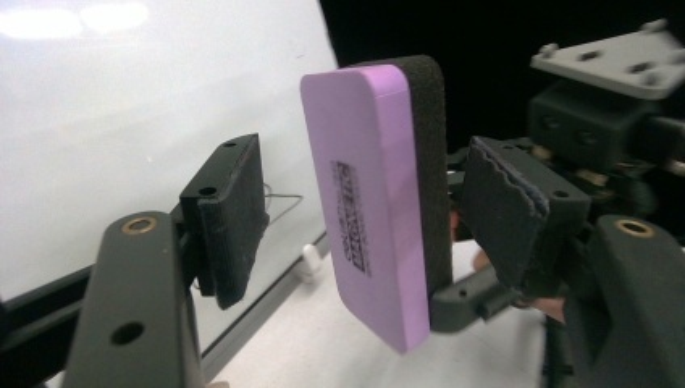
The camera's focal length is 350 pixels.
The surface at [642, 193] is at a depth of 168mm.
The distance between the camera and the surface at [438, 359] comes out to 266mm.
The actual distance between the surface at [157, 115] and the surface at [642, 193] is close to 244mm.
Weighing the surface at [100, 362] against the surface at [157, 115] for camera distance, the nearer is the surface at [100, 362].
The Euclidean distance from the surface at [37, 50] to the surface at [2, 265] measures 87mm.
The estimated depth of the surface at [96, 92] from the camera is 159mm.
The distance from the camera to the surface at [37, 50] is 143mm.
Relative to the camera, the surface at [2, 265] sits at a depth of 131mm.
